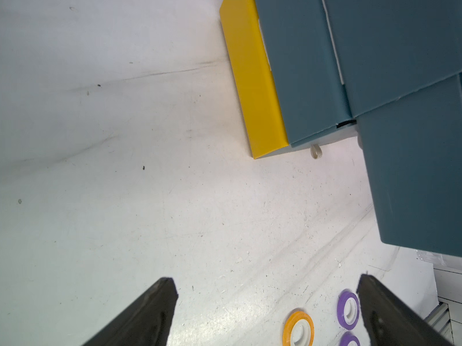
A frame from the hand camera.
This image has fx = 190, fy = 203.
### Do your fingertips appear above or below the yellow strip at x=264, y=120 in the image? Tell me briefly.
In the image, the fingertips are below the yellow strip at x=264, y=120.

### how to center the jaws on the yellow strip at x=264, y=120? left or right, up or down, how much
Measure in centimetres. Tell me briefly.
Roughly 0.6 cm right and 3.6 cm up.

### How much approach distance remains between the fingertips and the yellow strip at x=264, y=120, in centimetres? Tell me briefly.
About 17.3 cm along the axis.

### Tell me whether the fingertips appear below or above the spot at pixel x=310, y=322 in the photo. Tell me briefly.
The fingertips appear above the spot at pixel x=310, y=322 in the photo.

